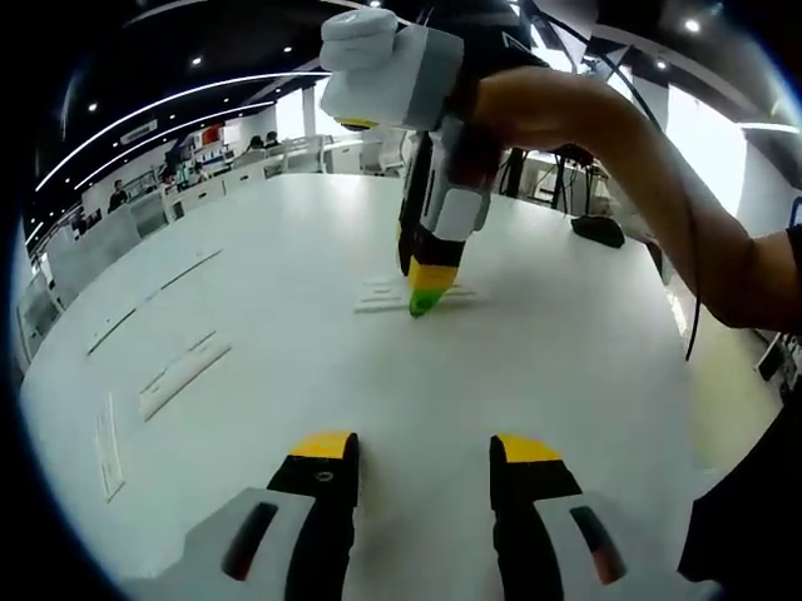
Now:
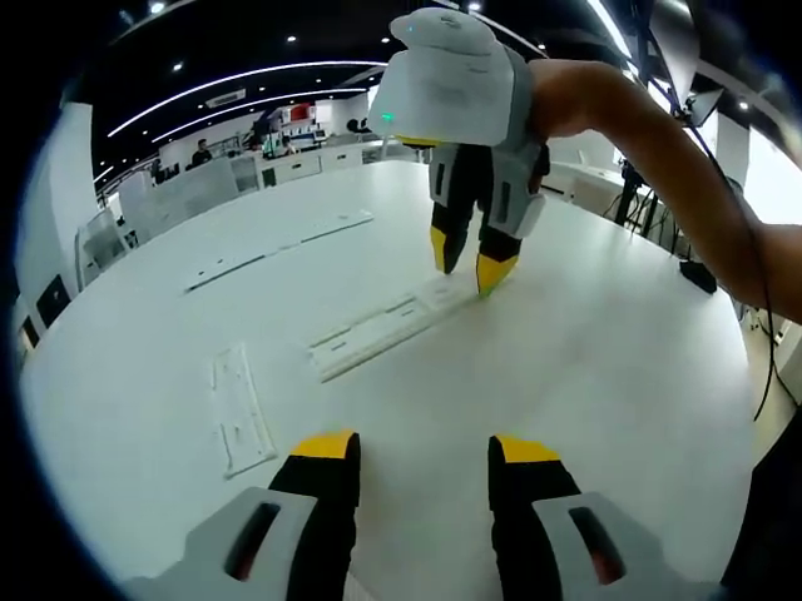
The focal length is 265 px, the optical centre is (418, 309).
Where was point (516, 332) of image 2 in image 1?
[290, 354]
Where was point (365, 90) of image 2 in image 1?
[272, 103]
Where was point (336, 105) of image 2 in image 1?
[245, 123]
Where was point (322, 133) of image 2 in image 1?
[231, 154]
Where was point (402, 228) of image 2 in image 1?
[239, 255]
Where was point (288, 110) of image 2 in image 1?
[200, 135]
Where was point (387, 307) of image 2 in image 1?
[194, 345]
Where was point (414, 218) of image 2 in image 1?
[255, 241]
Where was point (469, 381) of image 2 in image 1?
[230, 413]
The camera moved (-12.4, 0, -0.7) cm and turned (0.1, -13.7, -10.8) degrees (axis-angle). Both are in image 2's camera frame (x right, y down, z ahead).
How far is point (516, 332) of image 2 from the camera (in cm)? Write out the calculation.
In image 1: (290, 354)
Lens distortion: too large to triangulate
Estimated depth ≈ 18.8 cm
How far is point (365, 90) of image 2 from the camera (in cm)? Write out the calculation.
In image 1: (272, 103)
Lens distortion: too large to triangulate
Estimated depth ≈ 476.4 cm
